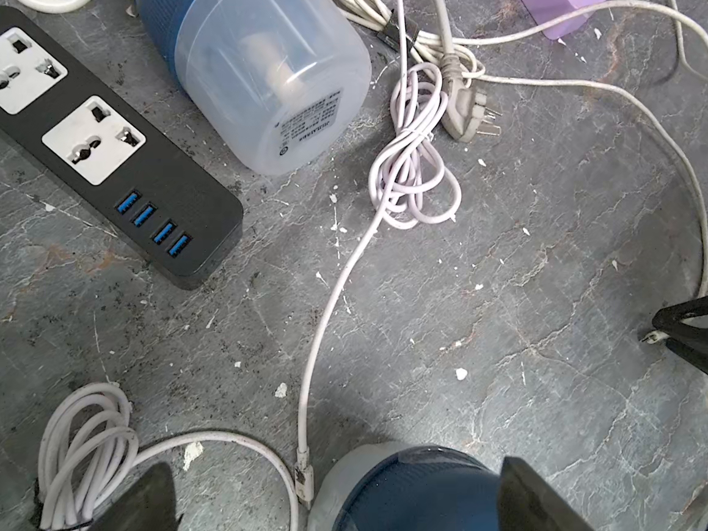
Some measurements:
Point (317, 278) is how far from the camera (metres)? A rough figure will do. 0.24
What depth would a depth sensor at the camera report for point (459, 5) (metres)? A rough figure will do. 0.33
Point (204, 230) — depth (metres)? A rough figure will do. 0.20
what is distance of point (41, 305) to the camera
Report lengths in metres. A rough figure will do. 0.20
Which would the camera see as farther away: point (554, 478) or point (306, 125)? point (554, 478)
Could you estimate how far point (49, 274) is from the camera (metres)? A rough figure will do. 0.20
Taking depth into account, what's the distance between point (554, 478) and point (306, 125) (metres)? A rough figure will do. 0.25
